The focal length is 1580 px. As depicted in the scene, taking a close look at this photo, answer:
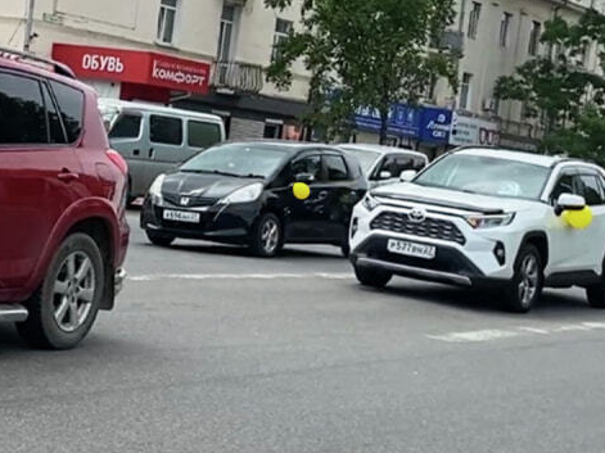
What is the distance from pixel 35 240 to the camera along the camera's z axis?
29.9 feet

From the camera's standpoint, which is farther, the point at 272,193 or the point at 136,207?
the point at 136,207

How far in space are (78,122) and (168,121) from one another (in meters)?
19.7

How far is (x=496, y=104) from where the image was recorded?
69947 mm

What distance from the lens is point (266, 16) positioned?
5179 cm

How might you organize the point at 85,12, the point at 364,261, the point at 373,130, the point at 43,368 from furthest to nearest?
1. the point at 373,130
2. the point at 85,12
3. the point at 364,261
4. the point at 43,368

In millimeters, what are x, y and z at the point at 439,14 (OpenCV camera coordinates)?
(3810, -5883, 44044)

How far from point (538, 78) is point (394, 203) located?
175ft

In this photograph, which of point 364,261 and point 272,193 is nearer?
point 364,261

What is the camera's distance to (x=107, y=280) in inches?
399

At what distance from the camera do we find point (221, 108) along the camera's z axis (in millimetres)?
50154

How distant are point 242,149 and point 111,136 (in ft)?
22.7

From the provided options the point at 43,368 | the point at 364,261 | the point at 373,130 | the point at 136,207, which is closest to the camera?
the point at 43,368

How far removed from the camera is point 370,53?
4353 cm

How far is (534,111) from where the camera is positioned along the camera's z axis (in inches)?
2781

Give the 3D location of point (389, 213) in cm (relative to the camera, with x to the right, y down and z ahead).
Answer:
(92, -14, 1696)

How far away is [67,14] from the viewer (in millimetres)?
42520

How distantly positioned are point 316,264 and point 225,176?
171cm

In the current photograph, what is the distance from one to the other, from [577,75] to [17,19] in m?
33.5

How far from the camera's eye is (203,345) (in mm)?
11038

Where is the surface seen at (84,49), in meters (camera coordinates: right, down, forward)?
(-5.90, -4.79, 42.42)

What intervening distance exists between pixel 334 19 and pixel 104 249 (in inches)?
1345

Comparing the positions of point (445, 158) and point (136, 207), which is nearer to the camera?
point (445, 158)
